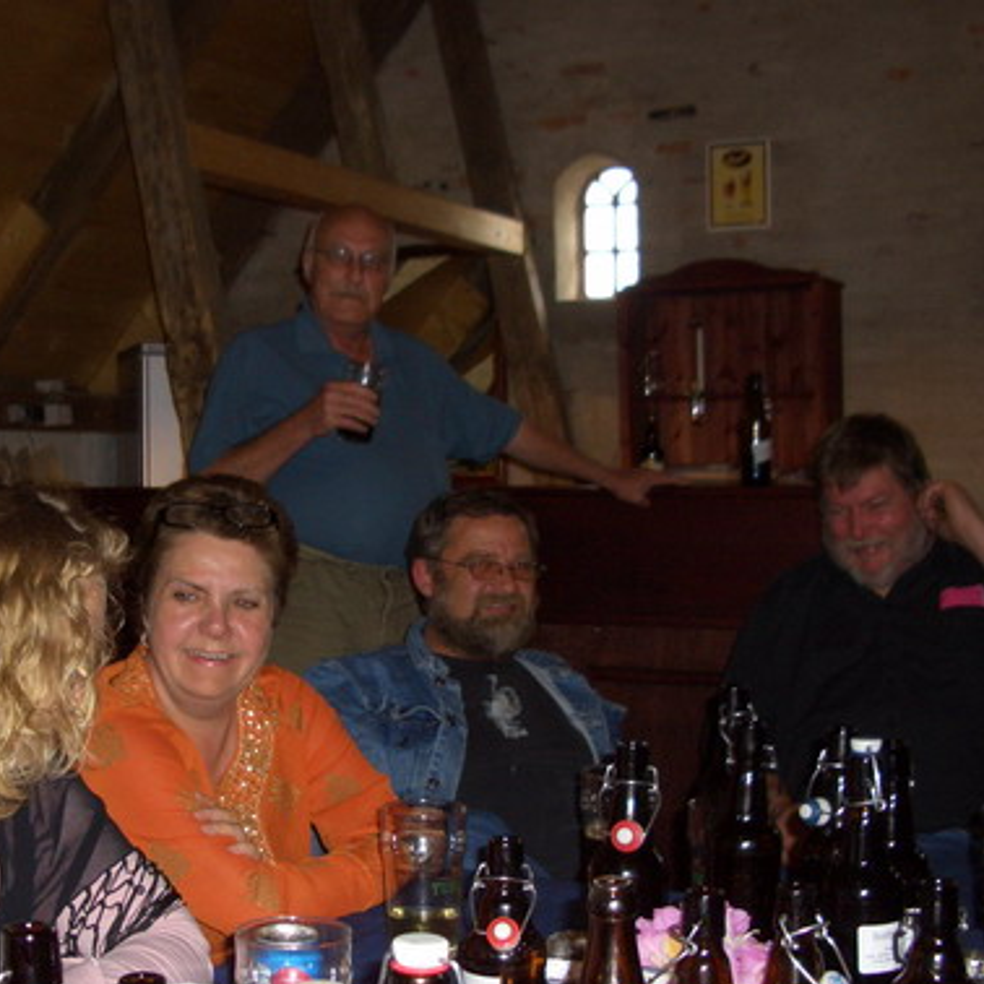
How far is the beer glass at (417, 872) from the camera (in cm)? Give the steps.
Edge pixels: (423, 804), (420, 931)
True size ≈ 12.4 cm
Size in pixels = √((423 − 420)² + (931 − 804)²) = 127 px
Focal length ≈ 1690 px
Depth = focal length × true size / size in pixels = 1690 × 12.4 / 127 = 165.0 cm
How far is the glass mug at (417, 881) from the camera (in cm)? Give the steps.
Edge pixels: (423, 804), (420, 931)
True size ≈ 12.4 cm
Size in pixels = √((423 − 420)² + (931 − 804)²) = 127 px
Depth = focal length × true size / size in pixels = 1690 × 12.4 / 127 = 165.0 cm
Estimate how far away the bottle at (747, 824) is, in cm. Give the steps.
Edge pixels: (750, 709), (735, 909)
True size ≈ 20.1 cm
Size in pixels = √((750 − 735)² + (909 − 709)²) = 201 px
Depth = focal length × true size / size in pixels = 1690 × 20.1 / 201 = 169.0 cm
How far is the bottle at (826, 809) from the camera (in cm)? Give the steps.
Edge pixels: (848, 728), (803, 880)
True size ≈ 16.0 cm
Size in pixels = √((848 − 803)² + (880 − 728)²) = 159 px
Depth = focal length × true size / size in pixels = 1690 × 16.0 / 159 = 170.1 cm
